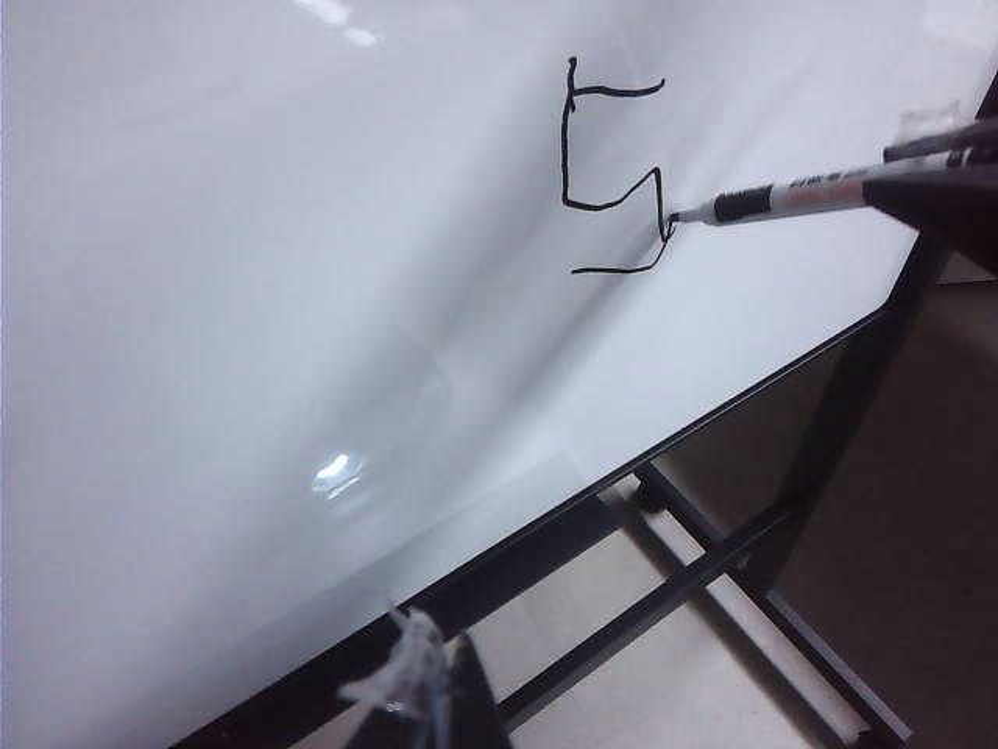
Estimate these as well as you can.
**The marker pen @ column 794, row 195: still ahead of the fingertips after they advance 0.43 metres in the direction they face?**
no

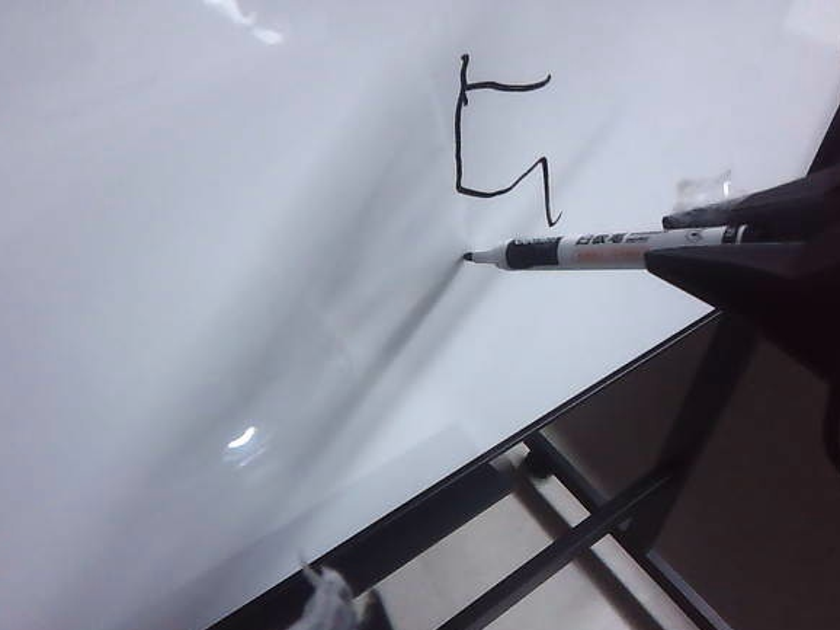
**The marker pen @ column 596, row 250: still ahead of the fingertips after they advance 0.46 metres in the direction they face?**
no

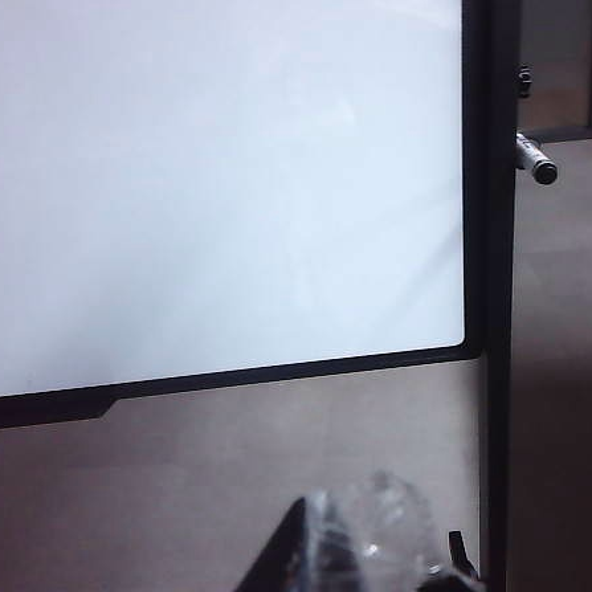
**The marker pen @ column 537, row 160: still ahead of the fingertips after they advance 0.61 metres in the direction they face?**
no

